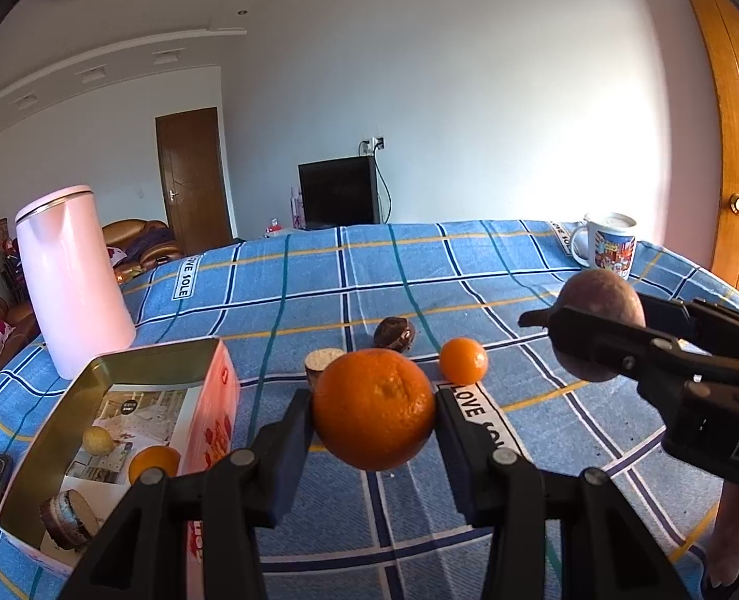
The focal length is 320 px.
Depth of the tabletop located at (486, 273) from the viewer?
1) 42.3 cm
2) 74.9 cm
1
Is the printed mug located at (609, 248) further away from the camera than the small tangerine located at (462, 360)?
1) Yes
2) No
1
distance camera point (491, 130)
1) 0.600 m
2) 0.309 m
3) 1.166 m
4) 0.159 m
3
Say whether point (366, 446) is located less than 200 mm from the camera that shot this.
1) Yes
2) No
1
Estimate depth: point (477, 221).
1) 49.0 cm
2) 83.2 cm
1
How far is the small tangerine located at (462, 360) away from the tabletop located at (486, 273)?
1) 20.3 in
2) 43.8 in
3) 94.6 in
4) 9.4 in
4
